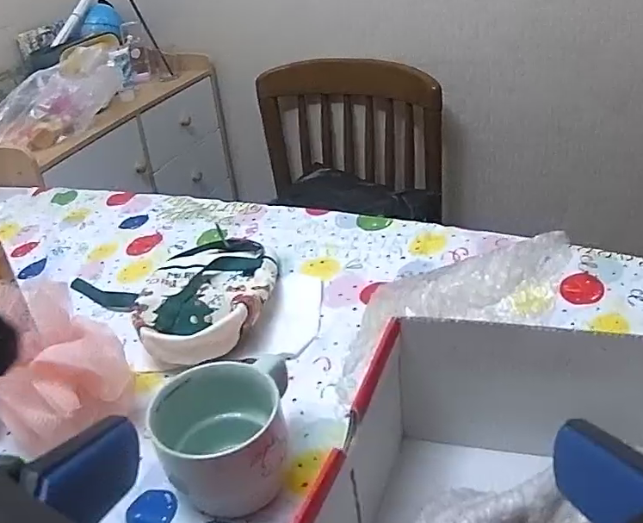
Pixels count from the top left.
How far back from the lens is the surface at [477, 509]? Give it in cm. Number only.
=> 31.6
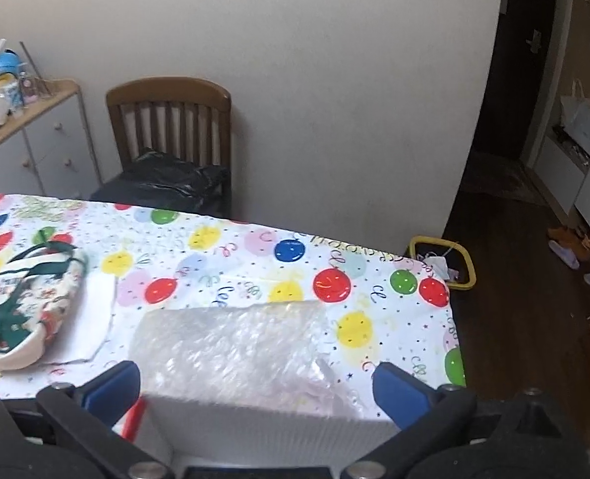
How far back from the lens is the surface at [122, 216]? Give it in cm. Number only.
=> 49.3
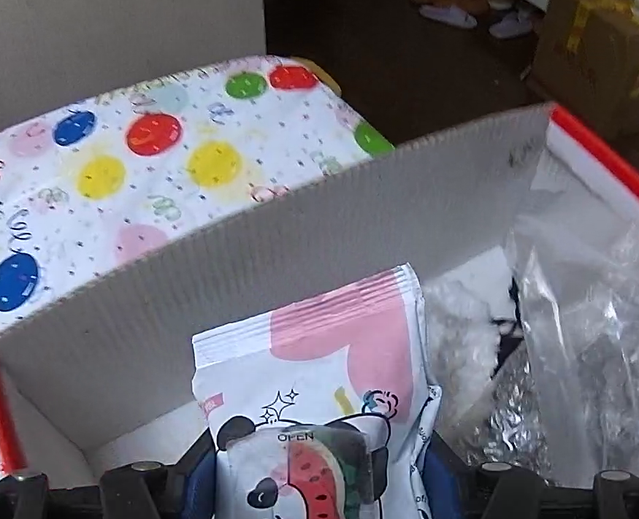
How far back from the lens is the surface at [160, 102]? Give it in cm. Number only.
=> 41.6
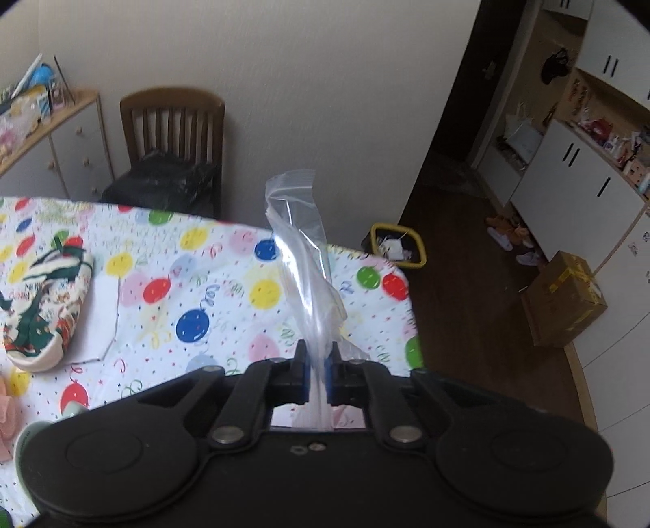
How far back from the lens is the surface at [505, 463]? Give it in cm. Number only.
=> 4.1
